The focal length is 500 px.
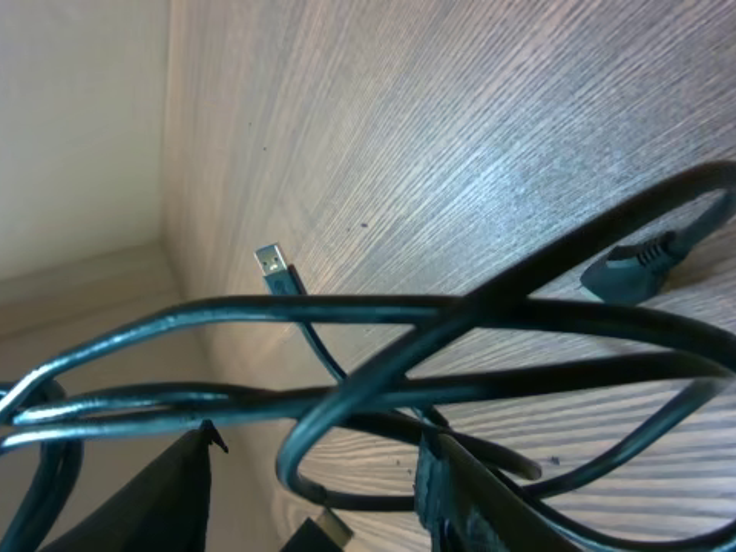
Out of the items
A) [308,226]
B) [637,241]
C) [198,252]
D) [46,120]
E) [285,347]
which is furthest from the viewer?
[198,252]

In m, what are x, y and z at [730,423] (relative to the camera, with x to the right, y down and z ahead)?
(0.129, 0.053, 0.189)

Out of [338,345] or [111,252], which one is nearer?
[338,345]

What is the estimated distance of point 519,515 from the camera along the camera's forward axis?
6.5 centimetres

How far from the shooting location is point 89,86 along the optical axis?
588 mm

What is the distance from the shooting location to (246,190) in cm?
51.6

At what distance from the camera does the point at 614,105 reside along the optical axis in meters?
0.186

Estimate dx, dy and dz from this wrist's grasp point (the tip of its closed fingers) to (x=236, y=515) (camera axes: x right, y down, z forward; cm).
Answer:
(-23.3, 40.7, 79.9)

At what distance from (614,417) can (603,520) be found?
0.062 m

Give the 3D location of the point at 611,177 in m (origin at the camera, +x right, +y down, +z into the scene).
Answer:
(0.091, -0.037, 0.196)

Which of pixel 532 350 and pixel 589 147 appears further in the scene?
pixel 532 350

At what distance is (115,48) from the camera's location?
0.558 m

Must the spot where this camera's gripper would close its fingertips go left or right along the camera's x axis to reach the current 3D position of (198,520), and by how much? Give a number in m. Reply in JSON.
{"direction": "left", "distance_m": 0.020}

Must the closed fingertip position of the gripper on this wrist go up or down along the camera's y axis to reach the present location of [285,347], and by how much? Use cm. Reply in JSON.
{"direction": "down", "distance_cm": 4.6}

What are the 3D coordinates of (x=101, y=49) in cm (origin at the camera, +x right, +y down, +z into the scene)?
(-31.1, -26.5, 55.0)

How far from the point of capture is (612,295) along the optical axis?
205 millimetres

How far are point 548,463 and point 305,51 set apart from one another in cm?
29.7

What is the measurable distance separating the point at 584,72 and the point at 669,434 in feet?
0.479

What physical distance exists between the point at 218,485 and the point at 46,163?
0.624 metres

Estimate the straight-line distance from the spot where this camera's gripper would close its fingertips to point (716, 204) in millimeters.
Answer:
149

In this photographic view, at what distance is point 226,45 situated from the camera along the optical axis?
446 millimetres

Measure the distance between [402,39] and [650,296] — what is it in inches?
6.77

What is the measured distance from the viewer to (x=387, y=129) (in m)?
0.294

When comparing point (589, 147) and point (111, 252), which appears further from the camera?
point (111, 252)

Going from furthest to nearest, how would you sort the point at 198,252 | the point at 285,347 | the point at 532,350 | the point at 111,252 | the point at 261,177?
the point at 111,252
the point at 198,252
the point at 285,347
the point at 261,177
the point at 532,350

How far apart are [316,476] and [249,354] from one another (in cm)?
19.4

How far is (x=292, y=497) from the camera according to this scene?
2.427 ft
